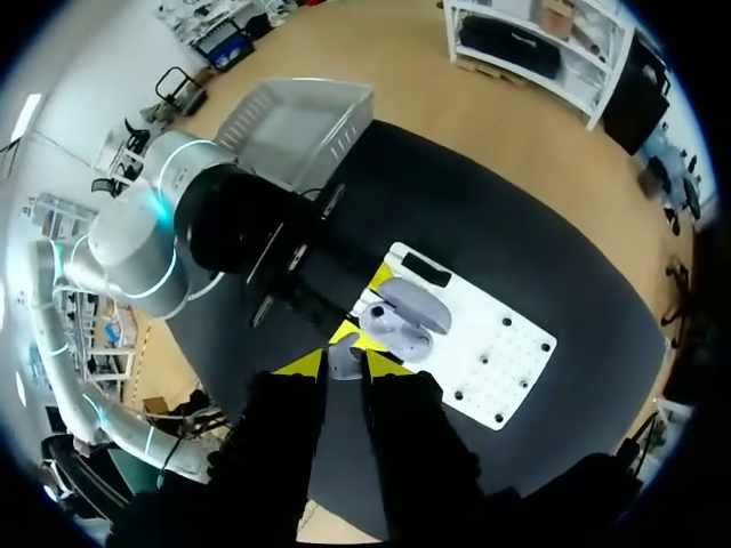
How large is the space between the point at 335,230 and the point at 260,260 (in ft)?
0.750

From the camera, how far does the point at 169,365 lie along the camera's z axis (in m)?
1.431

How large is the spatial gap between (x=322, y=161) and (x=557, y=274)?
0.409 metres

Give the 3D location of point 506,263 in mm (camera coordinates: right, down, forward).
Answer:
(222, -4, 297)

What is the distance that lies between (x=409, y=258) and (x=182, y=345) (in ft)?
1.822

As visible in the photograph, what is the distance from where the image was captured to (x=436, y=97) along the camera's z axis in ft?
3.894

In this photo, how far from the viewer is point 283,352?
1.227 ft

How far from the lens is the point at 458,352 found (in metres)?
0.292

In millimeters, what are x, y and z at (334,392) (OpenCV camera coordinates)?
(-28, 195, 338)

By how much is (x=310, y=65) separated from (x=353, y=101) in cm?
190.9

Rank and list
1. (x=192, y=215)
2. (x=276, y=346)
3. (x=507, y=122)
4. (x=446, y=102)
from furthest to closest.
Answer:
(x=446, y=102) > (x=507, y=122) > (x=276, y=346) > (x=192, y=215)

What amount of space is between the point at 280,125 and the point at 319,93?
0.419 feet

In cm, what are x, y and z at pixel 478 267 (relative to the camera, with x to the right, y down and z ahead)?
(17.8, 0.2, 31.0)

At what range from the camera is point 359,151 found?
1.324 feet

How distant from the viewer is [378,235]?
363mm

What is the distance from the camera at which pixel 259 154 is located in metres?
0.485

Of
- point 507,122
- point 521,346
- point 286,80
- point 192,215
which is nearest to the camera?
point 192,215

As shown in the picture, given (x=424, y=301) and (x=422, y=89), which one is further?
(x=422, y=89)

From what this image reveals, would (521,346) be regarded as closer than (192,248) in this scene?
No

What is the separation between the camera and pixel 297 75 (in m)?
1.579

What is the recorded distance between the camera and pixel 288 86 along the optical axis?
433 mm

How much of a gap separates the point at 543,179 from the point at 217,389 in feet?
5.189

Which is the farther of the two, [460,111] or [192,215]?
[460,111]
